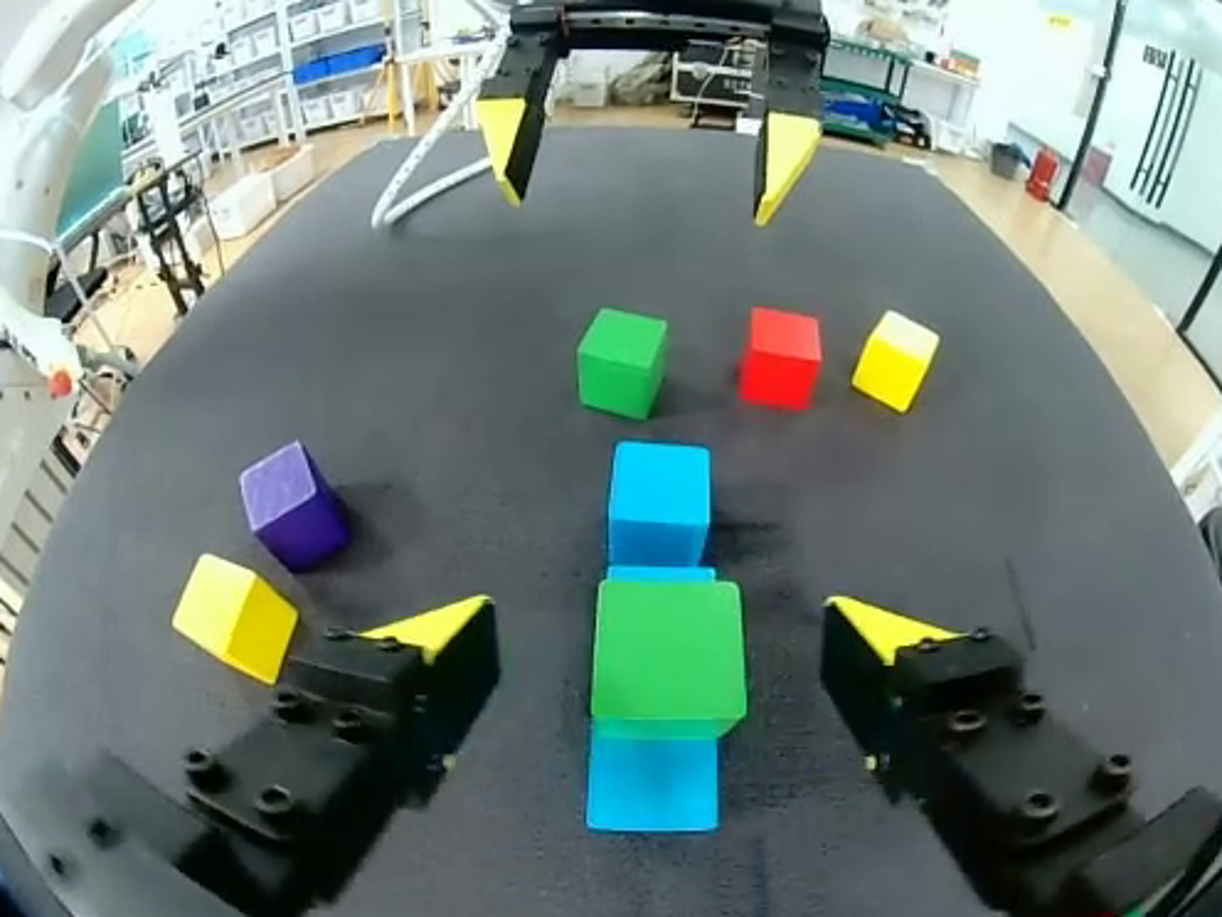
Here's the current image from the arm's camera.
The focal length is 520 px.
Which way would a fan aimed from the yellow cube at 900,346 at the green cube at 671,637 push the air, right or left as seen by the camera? Left
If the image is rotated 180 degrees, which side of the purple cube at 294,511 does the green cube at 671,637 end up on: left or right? Left
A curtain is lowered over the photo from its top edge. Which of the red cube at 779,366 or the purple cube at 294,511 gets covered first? The red cube
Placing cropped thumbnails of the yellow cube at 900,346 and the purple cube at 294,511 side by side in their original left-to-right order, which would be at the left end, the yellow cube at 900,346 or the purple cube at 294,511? The purple cube
